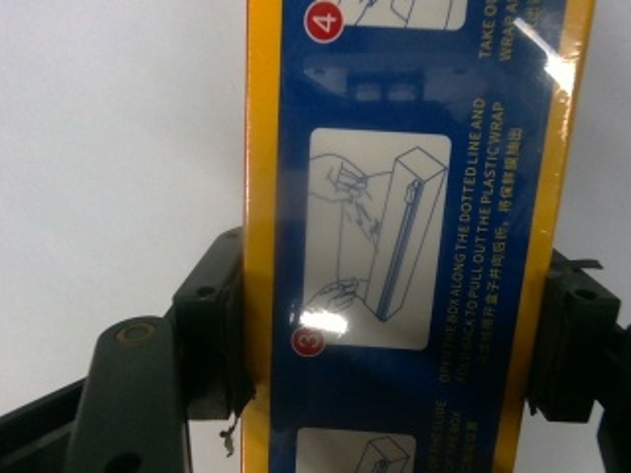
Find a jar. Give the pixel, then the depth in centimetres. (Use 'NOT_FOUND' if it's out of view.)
NOT_FOUND

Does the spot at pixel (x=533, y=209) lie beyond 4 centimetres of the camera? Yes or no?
yes

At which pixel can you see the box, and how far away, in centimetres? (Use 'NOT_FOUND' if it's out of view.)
(x=407, y=198), 7.3 centimetres

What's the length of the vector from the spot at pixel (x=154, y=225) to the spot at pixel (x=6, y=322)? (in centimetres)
~6.3 centimetres

